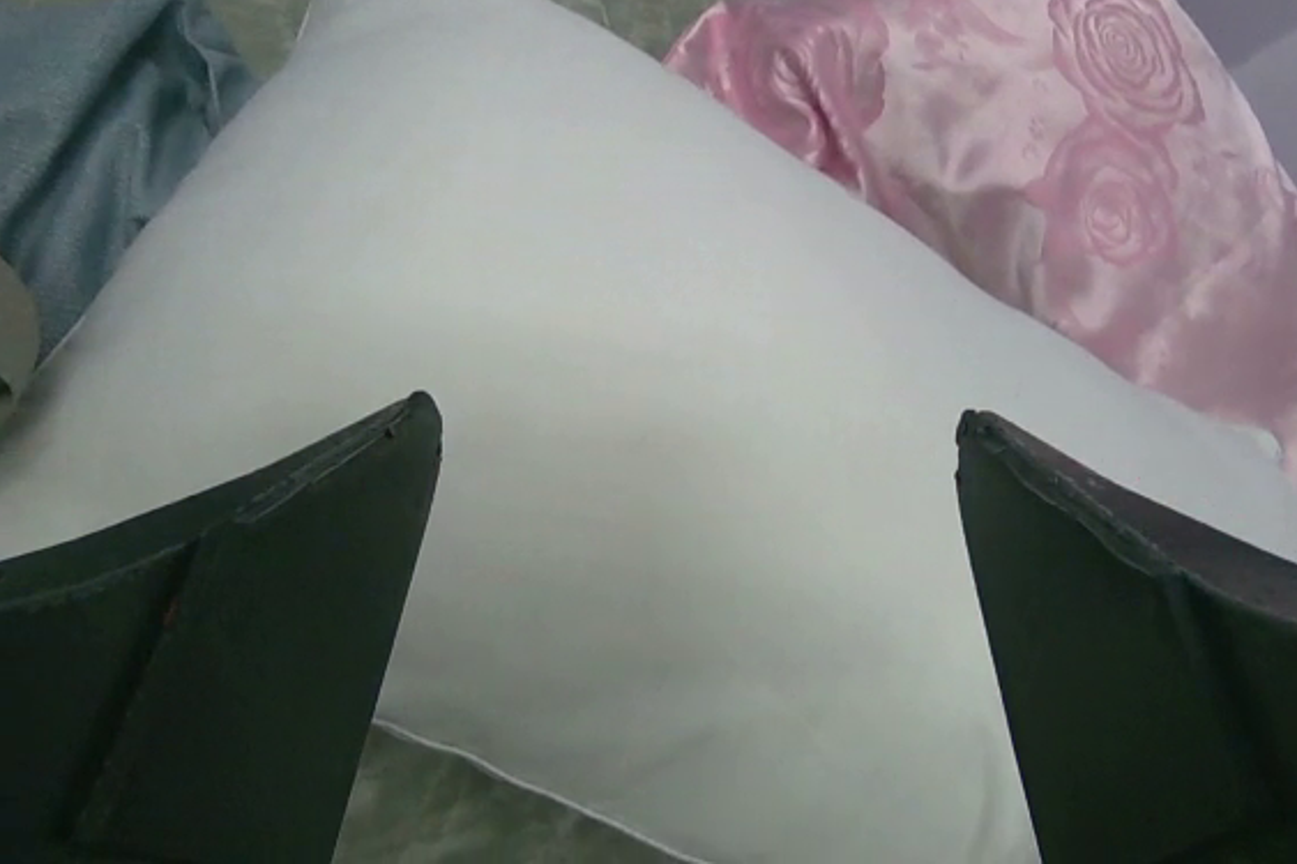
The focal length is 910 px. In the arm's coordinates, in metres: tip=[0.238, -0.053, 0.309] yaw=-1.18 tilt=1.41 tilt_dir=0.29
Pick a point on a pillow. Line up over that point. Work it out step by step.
Pillow: pixel (692, 616)
Spot straight below the gripper: (452, 580)
Offset right in the picture ≈ 0.071 m
Offset up in the picture ≈ -0.004 m
Picture right, in the arm's axes = (cos(yaw), sin(yaw)) = (cos(-1.18), sin(-1.18)) = (0.381, -0.925)
Picture up, in the arm's axes = (-sin(yaw), cos(yaw)) = (0.925, 0.381)
Move = offset right · picture right + offset up · picture up = 0.071 · (0.381, -0.925) + (-0.004) · (0.925, 0.381) = (0.023, -0.067) m
New position = tip + move = (0.238, -0.053) + (0.023, -0.067) = (0.261, -0.120) m
Distance to move = √(0.023² + (-0.067)²) = 0.071 m
Lined up to begin with (within 0.02 m)? 0.071 ≥ 0.02, so no
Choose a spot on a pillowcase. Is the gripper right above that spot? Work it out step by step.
Pillowcase: pixel (118, 91)
Spot straight below the gripper: (452, 580)
Offset right in the picture ≈ -0.139 m
Offset up in the picture ≈ 0.190 m
Picture right, in the arm's axes = (cos(yaw), sin(yaw)) = (cos(-1.18), sin(-1.18)) = (0.381, -0.925)
Picture up, in the arm's axes = (-sin(yaw), cos(yaw)) = (0.925, 0.381)
Move = offset right · picture right + offset up · picture up = -0.139 · (0.381, -0.925) + 0.190 · (0.925, 0.381) = (0.123, 0.201) m
New position = tip + move = (0.238, -0.053) + (0.123, 0.201) = (0.361, 0.148) m
Distance to move = √(0.123² + 0.201²) = 0.236 m
Lined up (within 0.02 m)? 0.236 ≥ 0.02, so no
